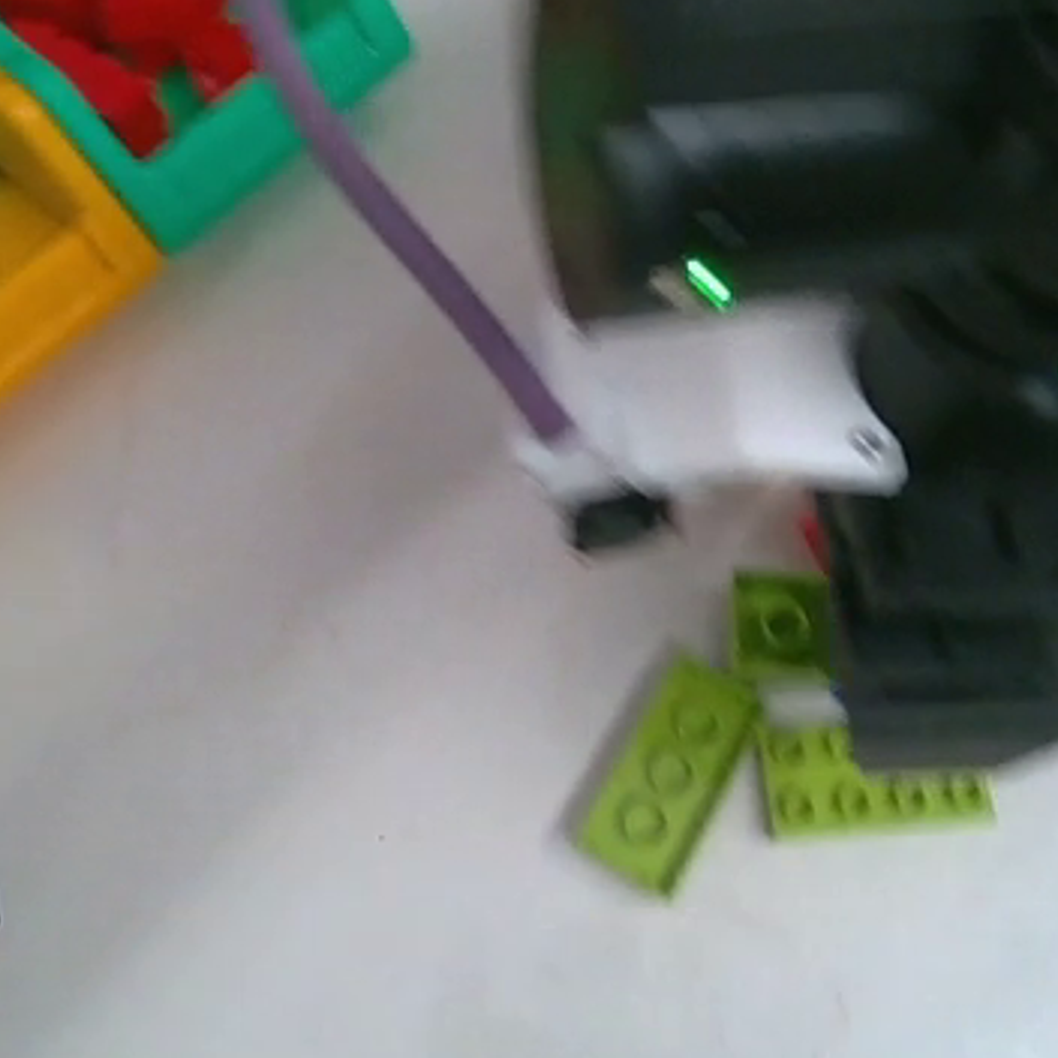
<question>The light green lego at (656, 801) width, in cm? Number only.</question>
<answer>3.0</answer>
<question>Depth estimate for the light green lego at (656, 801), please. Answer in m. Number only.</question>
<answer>0.337</answer>
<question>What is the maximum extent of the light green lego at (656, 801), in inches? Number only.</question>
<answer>2.5</answer>
